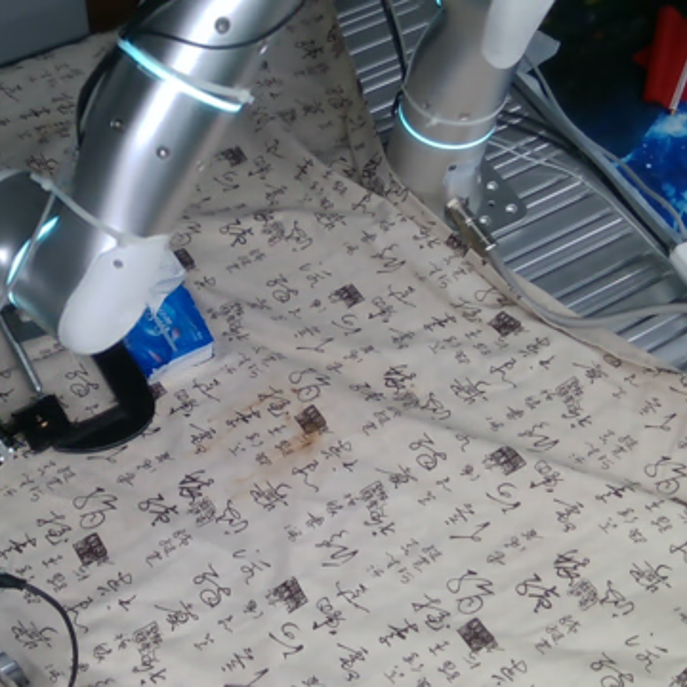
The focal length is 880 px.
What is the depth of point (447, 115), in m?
1.053
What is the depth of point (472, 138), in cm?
108.9
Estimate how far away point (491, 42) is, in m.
0.943
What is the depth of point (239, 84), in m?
0.637
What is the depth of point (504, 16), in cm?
89.9
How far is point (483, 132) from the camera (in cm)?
108.9
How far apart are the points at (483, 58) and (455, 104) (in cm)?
7.5
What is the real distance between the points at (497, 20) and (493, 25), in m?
0.010
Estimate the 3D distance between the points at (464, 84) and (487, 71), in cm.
3.0
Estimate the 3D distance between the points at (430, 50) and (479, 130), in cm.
12.7
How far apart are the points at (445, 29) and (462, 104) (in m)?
0.094
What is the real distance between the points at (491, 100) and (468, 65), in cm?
7.0
